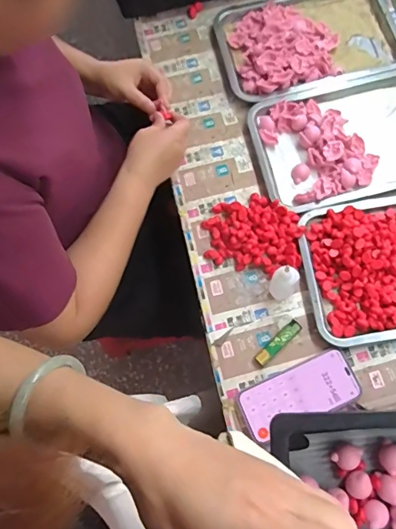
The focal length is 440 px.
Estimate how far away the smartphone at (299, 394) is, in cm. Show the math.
Edge pixels: (244, 422), (352, 370)
Actual size across the view ≈ 16.3 cm
Size in the image = √((352 − 244)² + (422 − 370)²) = 120 px
Distance from the camera = focal length × actual size / size in the image = 440 × 16.3 / 120 = 59.8 cm
